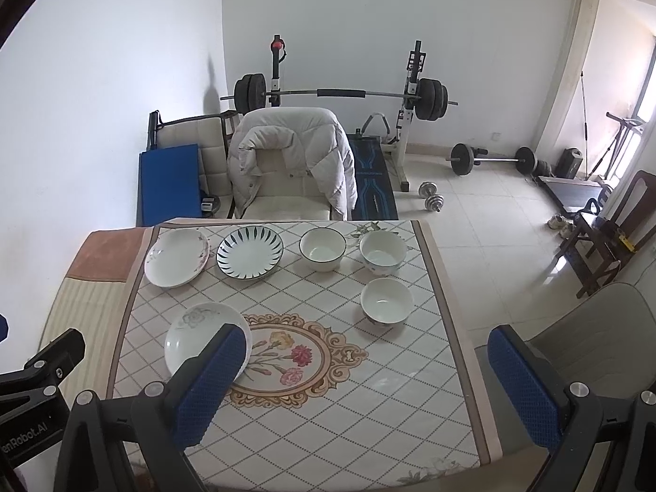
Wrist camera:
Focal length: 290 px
- the bowl at pixel (322, 245) - width: 11 cm.
- the bowl at pixel (322, 245) depth (from camera): 72 cm.
